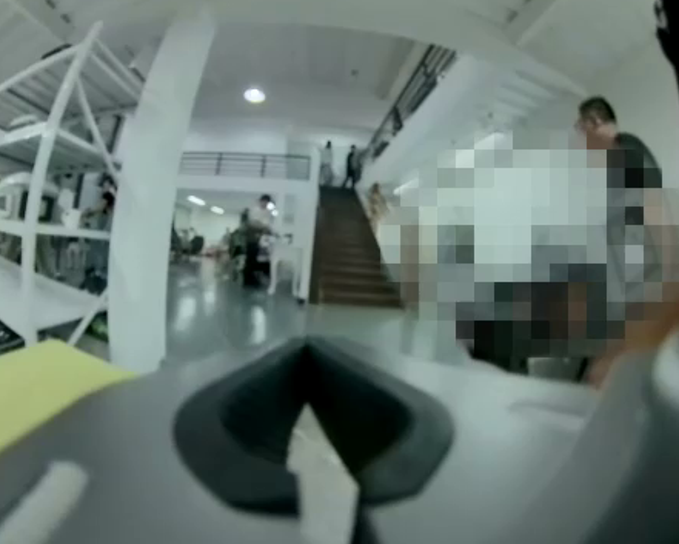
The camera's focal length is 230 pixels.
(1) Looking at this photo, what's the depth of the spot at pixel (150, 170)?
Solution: Around 84.3 centimetres.
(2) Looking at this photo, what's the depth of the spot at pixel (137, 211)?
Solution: Around 85.5 centimetres.
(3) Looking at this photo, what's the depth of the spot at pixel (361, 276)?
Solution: Around 364.5 centimetres.
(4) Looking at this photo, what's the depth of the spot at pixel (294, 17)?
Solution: Around 97.2 centimetres.
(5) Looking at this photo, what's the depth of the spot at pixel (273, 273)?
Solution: Around 335.3 centimetres.
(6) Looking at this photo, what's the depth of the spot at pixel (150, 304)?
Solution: Around 100.2 centimetres.
